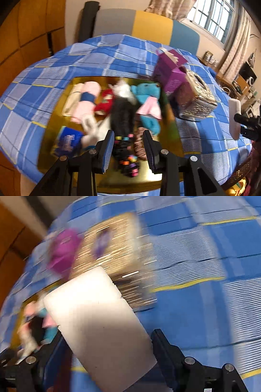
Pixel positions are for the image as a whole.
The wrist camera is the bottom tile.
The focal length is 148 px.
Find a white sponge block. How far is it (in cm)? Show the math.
Pixel: (96, 322)
Endpoints: (72, 351), (132, 309)
Span in the image = √((132 − 72)² + (351 − 309)²) = 73 px
True span ≈ 5.5 cm
Depth = focal length × true span ÷ span in the image = 148 × 5.5 ÷ 73 = 11.2 cm
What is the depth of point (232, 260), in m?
0.195
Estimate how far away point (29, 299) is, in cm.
45.1
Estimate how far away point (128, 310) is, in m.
0.113
